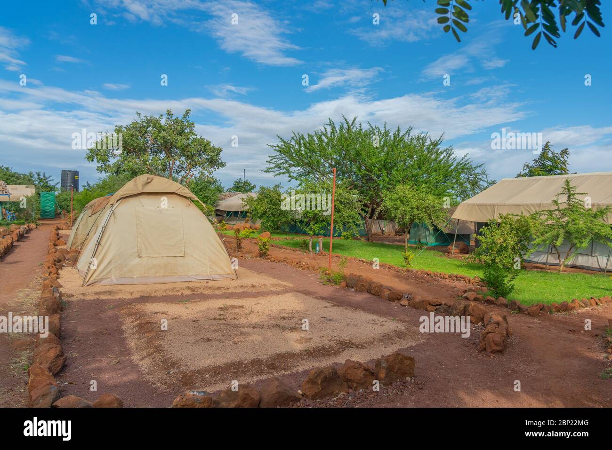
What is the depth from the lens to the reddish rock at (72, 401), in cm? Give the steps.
Edges: (52, 405), (92, 405)
Real size parallel to the image plane ~ 34.2 cm
Apparent size = 92 - 52 = 40 px
Focal length ~ 400 px
Distance = focal length * real size / apparent size = 400 * 34.2 / 40 = 342.0 cm
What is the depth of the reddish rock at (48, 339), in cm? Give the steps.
Edges: (35, 342), (60, 341)
Real size parallel to the image plane ~ 32.2 cm
Apparent size = sqrt((60 - 35)**2 + (342 - 341)**2) = 25 px
Distance = focal length * real size / apparent size = 400 * 32.2 / 25 = 515.2 cm
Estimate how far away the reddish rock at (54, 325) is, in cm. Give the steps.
Edges: (56, 314), (56, 336)
Real size parallel to the image plane ~ 32.8 cm
Apparent size = 336 - 314 = 22 px
Distance = focal length * real size / apparent size = 400 * 32.8 / 22 = 596.4 cm
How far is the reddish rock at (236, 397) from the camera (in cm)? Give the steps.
Edges: (216, 397), (260, 397)
Real size parallel to the image plane ~ 38.8 cm
Apparent size = 260 - 216 = 44 px
Distance = focal length * real size / apparent size = 400 * 38.8 / 44 = 352.7 cm
